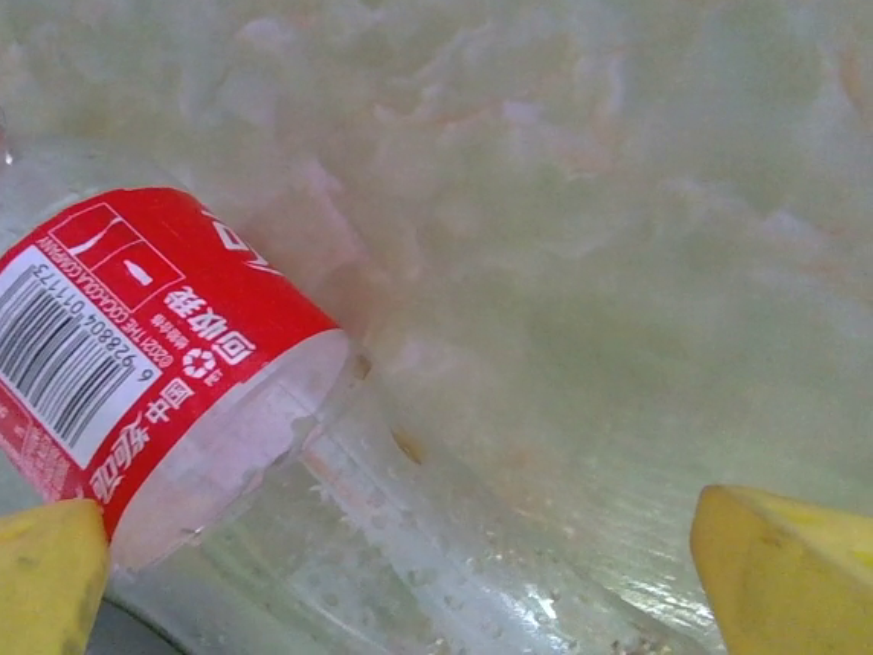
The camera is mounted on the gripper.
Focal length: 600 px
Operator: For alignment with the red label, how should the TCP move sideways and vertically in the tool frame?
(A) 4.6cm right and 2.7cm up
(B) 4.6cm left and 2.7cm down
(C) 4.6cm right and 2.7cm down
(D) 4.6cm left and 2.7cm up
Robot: (D)
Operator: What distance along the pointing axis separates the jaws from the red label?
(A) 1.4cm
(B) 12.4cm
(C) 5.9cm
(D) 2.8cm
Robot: (A)
